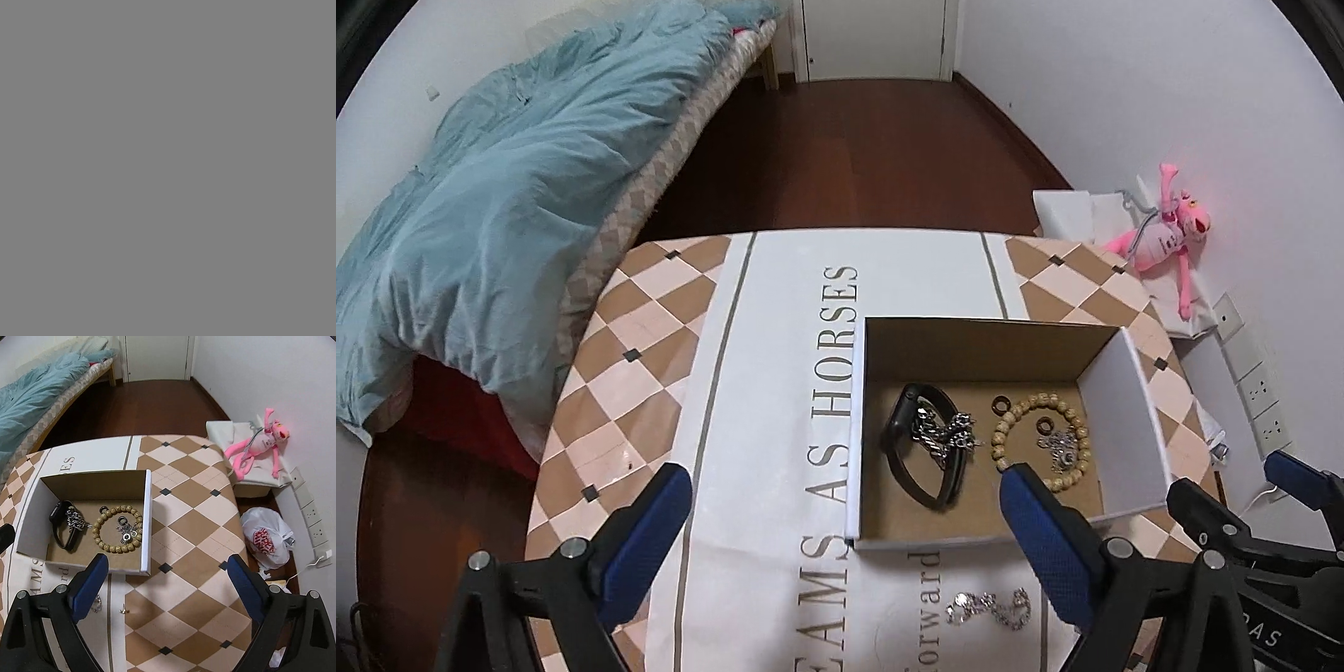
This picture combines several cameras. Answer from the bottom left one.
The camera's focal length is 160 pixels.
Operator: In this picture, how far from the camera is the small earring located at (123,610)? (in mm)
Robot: 168 mm
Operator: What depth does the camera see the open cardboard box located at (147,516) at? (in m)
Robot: 0.159 m
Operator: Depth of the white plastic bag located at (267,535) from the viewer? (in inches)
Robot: 19.9 in
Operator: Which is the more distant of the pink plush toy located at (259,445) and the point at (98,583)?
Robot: The pink plush toy located at (259,445)
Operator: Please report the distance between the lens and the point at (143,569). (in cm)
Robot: 13.3 cm
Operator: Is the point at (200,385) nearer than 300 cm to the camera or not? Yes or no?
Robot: Yes
